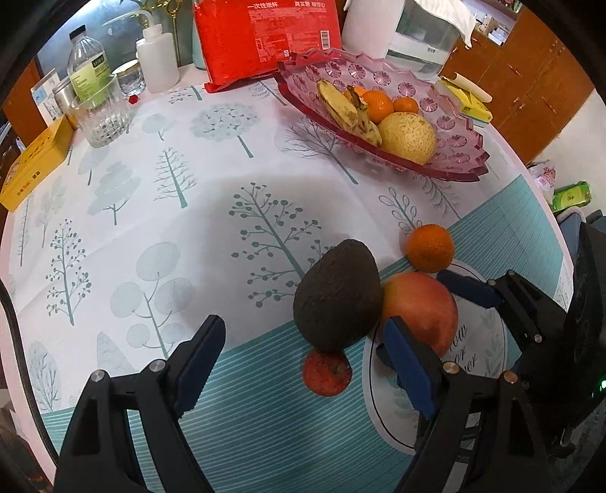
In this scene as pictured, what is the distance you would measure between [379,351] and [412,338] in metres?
0.079

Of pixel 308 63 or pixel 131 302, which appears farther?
pixel 308 63

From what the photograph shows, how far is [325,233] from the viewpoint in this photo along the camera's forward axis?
0.200m

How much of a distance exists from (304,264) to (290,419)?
4.86 inches

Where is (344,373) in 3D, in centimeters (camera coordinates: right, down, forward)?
(2.8, 7.6, 13.6)

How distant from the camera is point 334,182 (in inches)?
8.79

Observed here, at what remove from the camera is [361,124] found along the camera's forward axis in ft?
0.556

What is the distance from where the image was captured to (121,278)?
6.25 inches

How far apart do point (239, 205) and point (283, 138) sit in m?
0.100

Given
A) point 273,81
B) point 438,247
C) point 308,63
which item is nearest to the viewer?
point 438,247

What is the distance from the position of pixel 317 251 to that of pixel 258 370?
0.345 feet

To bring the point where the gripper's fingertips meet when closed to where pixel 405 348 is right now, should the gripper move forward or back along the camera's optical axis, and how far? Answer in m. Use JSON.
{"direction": "back", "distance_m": 0.045}

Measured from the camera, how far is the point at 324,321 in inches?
5.07

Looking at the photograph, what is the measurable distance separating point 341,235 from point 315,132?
139 mm

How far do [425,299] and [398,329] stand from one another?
1.79 inches

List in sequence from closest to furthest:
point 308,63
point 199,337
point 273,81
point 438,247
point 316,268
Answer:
point 199,337, point 316,268, point 438,247, point 308,63, point 273,81

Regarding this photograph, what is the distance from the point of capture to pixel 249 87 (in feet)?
0.913

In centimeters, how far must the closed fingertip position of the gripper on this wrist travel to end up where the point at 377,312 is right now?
5.0

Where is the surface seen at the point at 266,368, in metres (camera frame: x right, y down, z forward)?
(-0.025, 0.081, 0.155)

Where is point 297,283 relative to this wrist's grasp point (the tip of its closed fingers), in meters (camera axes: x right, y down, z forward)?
(-0.003, -0.014, 0.051)

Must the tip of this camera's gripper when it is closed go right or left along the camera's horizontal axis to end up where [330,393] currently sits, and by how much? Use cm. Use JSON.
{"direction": "right", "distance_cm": 1.9}

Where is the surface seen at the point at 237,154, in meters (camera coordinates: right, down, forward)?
(-0.067, -0.108, 0.222)

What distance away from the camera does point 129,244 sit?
17.1 cm

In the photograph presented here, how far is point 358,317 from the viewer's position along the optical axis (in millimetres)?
130

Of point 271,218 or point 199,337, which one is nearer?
point 199,337

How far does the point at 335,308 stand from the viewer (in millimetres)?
128

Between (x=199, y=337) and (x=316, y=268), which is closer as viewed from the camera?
(x=199, y=337)
